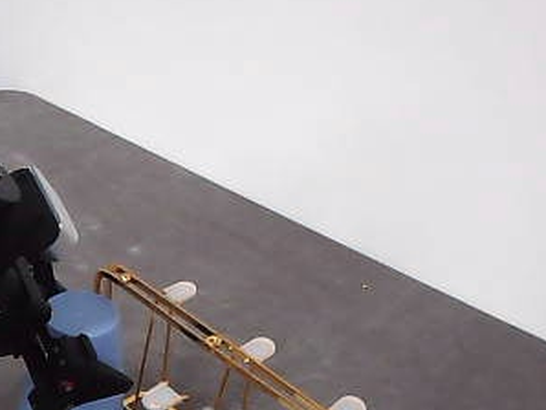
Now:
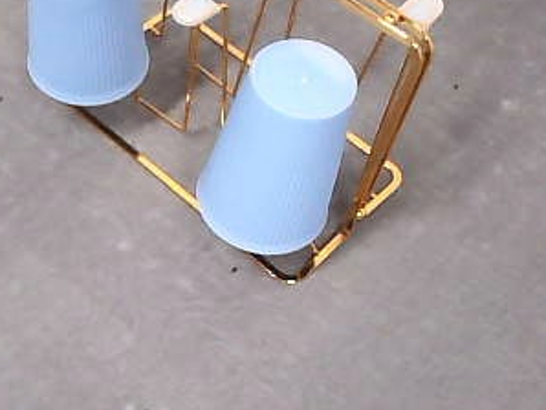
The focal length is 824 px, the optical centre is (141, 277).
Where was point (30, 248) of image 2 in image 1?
out of view
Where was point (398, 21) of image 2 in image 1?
out of view
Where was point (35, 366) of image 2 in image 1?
out of view
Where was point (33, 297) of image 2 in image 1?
out of view
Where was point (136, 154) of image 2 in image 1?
out of view
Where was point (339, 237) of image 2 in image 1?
out of view
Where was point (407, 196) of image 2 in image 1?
out of view
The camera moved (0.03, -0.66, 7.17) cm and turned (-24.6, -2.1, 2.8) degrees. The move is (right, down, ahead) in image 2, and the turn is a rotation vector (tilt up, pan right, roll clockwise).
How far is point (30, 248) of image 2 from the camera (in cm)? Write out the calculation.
In image 1: out of view, so can't triangulate
Depth by eye ≈ 53.6 cm
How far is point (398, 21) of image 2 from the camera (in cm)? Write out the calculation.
In image 1: out of view, so can't triangulate
Depth by eye ≈ 42.4 cm
